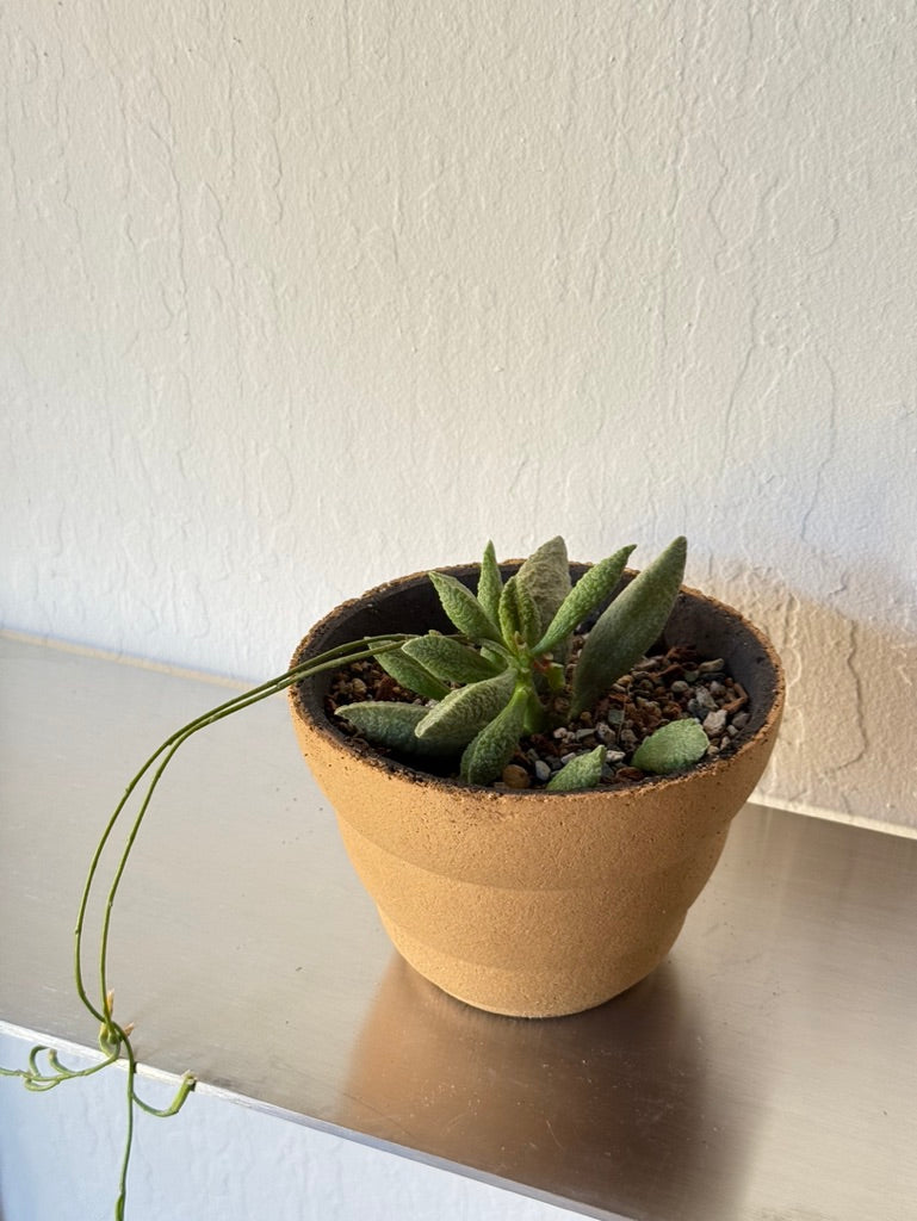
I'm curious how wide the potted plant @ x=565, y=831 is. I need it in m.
0.129 metres.

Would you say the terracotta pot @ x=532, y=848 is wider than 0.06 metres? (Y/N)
Y.

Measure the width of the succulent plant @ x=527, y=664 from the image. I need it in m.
0.087 metres.

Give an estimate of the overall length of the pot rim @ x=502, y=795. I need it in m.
0.125 metres.

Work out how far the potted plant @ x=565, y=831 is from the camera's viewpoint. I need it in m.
0.436 metres.

